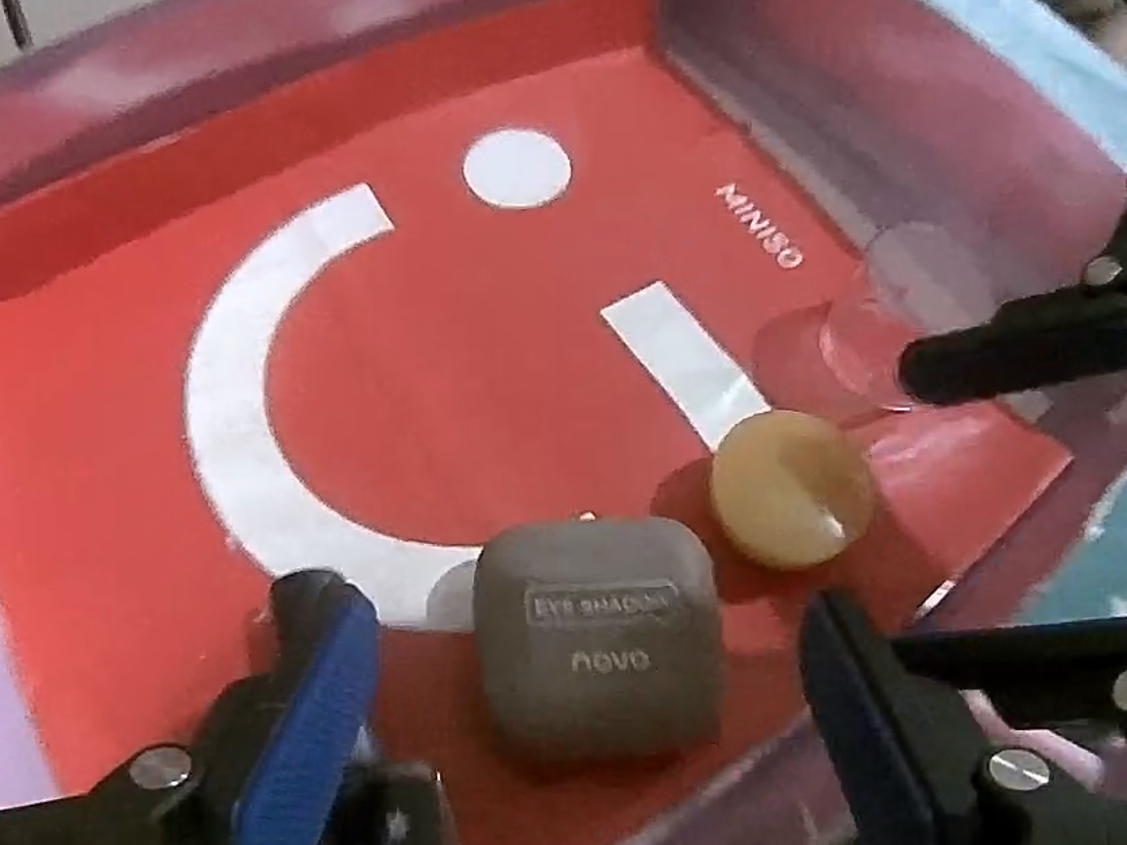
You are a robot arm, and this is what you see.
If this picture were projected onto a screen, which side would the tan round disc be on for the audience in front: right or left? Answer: Right
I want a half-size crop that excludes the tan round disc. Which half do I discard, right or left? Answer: Right
